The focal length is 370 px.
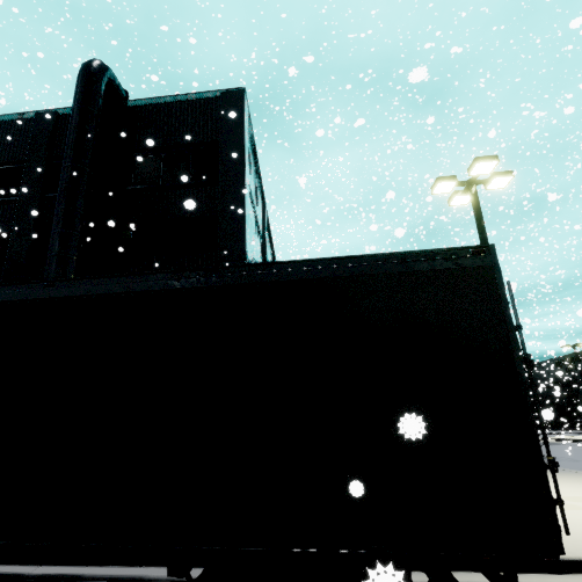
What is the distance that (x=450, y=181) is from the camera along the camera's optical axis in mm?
13072

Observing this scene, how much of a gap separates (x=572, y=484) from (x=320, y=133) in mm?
14303

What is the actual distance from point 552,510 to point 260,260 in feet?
57.0

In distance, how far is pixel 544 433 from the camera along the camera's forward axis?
426cm

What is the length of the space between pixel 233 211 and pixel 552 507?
1188 cm

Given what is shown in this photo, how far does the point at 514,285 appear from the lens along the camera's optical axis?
24.2ft

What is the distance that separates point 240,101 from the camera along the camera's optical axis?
1492cm

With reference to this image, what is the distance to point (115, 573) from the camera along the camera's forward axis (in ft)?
18.2

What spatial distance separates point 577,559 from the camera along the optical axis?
19.0 feet

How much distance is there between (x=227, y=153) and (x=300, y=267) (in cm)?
1146

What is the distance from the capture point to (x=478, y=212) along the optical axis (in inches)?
509

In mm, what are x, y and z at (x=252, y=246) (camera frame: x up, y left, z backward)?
(1969, 1800, -16392)

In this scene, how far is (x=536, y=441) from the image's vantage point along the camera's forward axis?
3.33 meters

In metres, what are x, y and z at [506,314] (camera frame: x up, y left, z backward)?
(-0.23, -2.02, -3.71)

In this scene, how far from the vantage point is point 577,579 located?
217 inches

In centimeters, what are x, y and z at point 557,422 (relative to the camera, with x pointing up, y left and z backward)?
(-2344, -4677, -6898)
